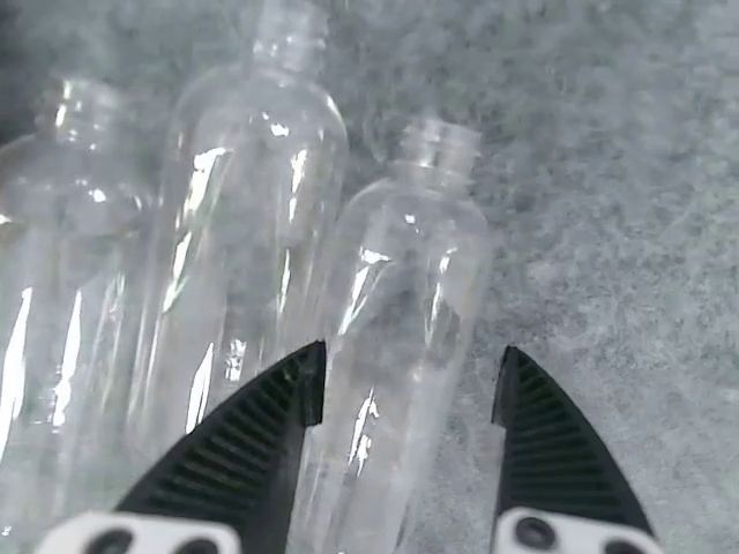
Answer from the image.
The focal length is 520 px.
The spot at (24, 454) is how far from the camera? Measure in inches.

6.8

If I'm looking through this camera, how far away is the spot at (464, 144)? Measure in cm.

15.1

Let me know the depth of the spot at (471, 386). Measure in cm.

17.1

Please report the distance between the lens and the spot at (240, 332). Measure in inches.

6.5

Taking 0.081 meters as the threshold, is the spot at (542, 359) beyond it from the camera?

yes

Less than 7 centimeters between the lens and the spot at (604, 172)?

no

